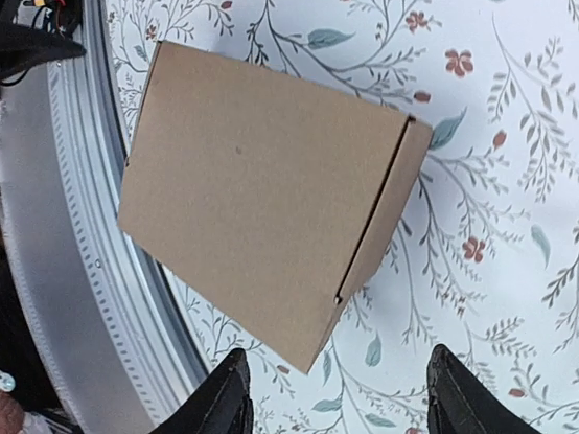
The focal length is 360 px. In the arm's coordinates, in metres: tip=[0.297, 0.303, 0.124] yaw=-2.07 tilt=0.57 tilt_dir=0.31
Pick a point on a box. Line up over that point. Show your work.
Box: pixel (268, 180)
Going straight down, the gripper lands at: (421, 261)
Offset right in the image ≈ -0.066 m
Offset up in the image ≈ 0.050 m
Image right, in the arm's axes = (cos(yaw), sin(yaw)) = (cos(-2.07), sin(-2.07)) = (-0.479, -0.878)
Image up, in the arm's axes = (-sin(yaw), cos(yaw)) = (0.878, -0.479)
Move = offset right × image right + offset up × image up = -0.066 × (-0.479, -0.878) + 0.050 × (0.878, -0.479) = (0.076, 0.034) m
Goal = tip + move = (0.297, 0.303) + (0.076, 0.034) = (0.373, 0.337) m
Distance to move = √(0.076² + 0.034²) = 0.083 m
Lined up to begin with (within 0.02 m)? 0.083 ≥ 0.02, so no
